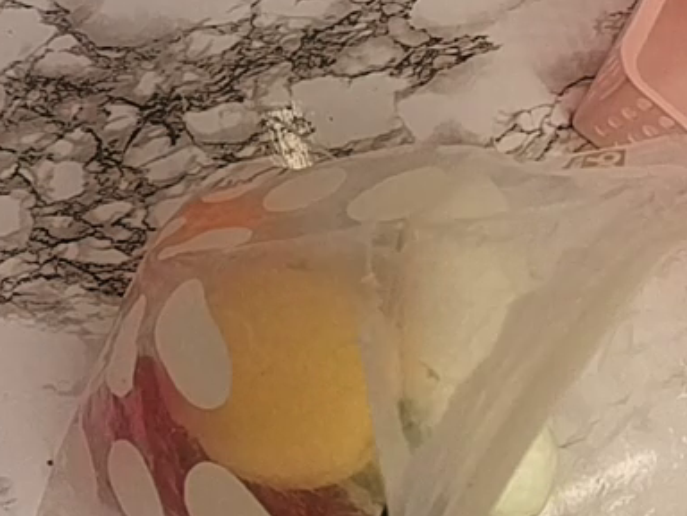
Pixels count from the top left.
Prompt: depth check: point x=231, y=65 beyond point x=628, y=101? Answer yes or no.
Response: Yes

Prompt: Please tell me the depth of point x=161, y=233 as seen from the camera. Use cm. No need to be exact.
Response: 29

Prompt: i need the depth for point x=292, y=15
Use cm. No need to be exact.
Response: 32

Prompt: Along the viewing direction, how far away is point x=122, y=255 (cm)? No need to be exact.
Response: 30

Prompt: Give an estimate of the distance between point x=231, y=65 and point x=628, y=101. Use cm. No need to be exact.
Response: 21

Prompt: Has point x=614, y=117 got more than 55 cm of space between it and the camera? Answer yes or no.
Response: No

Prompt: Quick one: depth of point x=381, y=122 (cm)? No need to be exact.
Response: 32

